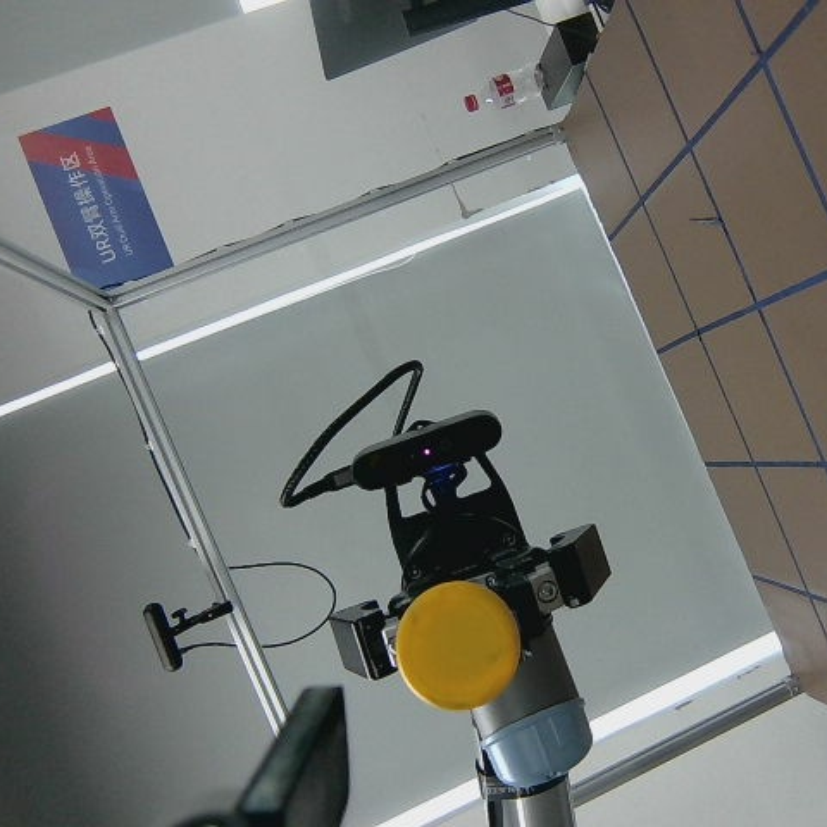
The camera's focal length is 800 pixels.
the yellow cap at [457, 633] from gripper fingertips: 9 cm
